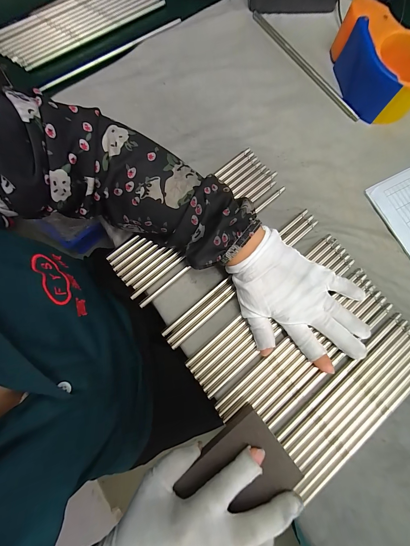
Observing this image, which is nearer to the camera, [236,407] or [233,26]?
[236,407]

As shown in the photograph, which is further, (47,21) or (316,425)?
(47,21)

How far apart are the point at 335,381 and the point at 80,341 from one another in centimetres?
26.0

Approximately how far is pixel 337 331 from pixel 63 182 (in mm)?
290

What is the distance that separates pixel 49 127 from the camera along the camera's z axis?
18.1 cm

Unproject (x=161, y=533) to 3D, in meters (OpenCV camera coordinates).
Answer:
(-0.031, 0.192, 0.180)

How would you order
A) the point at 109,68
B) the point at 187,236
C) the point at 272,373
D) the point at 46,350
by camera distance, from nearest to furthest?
the point at 46,350 < the point at 187,236 < the point at 272,373 < the point at 109,68

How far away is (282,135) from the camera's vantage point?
319 mm

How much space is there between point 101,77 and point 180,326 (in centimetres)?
36.5

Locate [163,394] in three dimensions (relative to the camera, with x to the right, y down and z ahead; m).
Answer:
(-0.082, 0.249, 0.499)

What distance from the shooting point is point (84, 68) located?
0.354 m

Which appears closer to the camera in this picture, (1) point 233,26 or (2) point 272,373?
(2) point 272,373

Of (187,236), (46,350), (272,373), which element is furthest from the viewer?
(272,373)

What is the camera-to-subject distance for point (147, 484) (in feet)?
0.675

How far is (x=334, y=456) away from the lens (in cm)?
23.6

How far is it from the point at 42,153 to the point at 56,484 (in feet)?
0.775

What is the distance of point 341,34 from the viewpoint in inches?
12.29

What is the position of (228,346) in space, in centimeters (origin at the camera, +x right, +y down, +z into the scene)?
(2.8, 8.2, 26.5)

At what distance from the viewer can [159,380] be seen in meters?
0.511

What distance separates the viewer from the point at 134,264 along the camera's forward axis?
0.288 meters

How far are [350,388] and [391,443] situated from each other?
6.9 cm

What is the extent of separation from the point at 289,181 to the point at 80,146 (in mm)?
238

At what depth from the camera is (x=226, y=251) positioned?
227 millimetres
